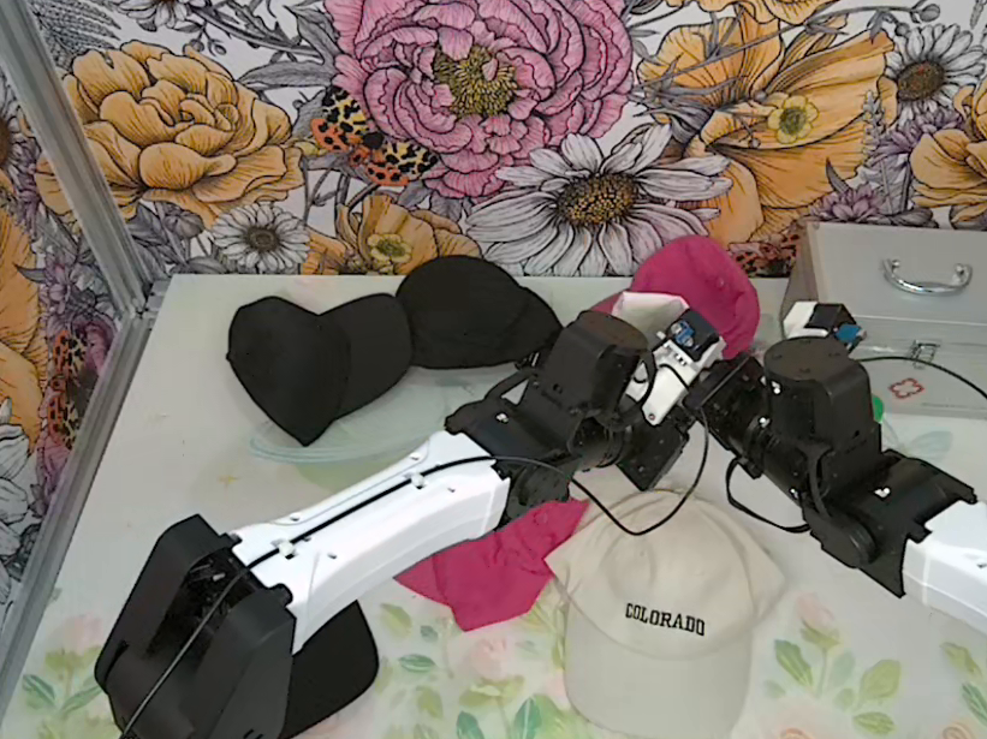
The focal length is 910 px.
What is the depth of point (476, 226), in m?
1.203
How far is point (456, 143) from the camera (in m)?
1.106
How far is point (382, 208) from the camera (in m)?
1.184
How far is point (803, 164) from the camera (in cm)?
112.9
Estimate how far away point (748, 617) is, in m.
0.880
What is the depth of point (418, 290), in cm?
123.5
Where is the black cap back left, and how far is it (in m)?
(261, 338), 1.123 m
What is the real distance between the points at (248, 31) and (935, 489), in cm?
82.8
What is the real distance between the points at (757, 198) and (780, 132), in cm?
10.2
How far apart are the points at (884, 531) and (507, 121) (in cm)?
68.7
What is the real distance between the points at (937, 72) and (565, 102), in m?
0.422
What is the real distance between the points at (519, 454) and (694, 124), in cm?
62.4
